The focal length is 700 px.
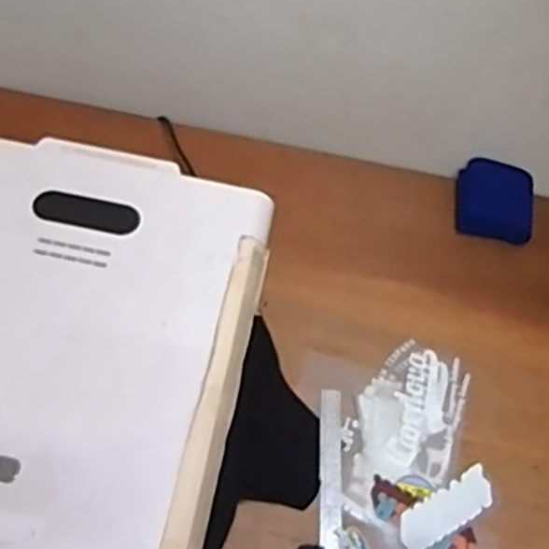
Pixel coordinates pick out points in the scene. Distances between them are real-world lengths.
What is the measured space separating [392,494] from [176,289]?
36.5 centimetres

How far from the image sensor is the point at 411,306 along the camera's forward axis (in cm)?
99.6

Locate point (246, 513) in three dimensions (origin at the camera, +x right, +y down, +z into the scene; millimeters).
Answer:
(-34, 281, 807)

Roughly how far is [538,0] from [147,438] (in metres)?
0.741

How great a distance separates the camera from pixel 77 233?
78.7 cm

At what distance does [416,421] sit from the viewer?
90.0 cm

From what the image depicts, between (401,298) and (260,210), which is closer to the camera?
(260,210)

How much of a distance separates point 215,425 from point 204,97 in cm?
61.1

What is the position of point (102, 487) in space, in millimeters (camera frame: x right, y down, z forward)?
(-163, 201, 640)

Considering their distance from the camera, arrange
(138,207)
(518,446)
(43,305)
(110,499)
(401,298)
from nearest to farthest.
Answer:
(110,499), (43,305), (138,207), (518,446), (401,298)

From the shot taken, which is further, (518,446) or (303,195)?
(303,195)

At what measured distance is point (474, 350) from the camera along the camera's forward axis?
3.191 ft

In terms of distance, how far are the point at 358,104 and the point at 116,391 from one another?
1.997 feet

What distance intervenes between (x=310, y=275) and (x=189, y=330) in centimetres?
30.1

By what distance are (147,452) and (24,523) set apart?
0.424ft

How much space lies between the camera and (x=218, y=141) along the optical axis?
1139 mm

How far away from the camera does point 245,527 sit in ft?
2.628

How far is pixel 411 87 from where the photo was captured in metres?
1.059

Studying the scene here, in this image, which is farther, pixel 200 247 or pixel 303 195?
pixel 303 195

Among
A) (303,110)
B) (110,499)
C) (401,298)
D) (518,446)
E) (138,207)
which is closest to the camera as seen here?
(110,499)

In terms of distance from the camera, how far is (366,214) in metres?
1.069

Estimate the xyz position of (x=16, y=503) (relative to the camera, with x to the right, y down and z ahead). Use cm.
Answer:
(-24.1, 21.3, 62.6)

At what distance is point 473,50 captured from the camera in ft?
3.318
